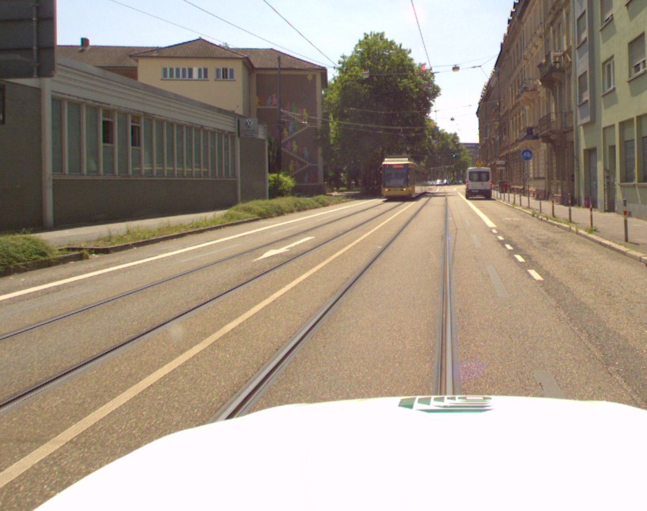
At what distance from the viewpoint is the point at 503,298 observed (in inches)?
285

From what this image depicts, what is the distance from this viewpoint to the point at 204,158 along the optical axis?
33.5m

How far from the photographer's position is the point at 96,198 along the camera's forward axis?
944 inches

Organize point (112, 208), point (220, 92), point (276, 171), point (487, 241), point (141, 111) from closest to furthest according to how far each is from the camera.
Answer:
point (487, 241) < point (112, 208) < point (141, 111) < point (276, 171) < point (220, 92)

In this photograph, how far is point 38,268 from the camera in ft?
42.0

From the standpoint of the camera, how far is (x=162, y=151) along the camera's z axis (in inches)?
1136

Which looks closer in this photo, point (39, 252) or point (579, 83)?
point (39, 252)

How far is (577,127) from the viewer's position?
2617 centimetres

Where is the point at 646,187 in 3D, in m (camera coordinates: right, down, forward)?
(10.70, -2.12, 17.21)

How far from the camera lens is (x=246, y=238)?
17.3 m

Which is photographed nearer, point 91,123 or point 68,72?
point 68,72

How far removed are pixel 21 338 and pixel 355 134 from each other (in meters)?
49.9

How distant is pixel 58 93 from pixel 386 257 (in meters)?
15.2

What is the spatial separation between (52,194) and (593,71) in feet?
70.5

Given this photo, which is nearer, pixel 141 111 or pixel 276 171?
pixel 141 111

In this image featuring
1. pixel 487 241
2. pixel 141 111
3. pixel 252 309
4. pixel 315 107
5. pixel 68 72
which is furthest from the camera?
pixel 315 107

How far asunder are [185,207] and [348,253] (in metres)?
20.3

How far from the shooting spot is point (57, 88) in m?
21.5

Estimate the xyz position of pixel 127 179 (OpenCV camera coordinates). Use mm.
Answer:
(-7870, -3301, 25880)

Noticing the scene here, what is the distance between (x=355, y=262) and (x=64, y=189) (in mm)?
14735

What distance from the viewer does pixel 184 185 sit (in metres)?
31.1

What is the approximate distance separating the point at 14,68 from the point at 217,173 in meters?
19.2

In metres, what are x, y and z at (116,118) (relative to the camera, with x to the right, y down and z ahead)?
(-8.14, -5.65, 25.02)
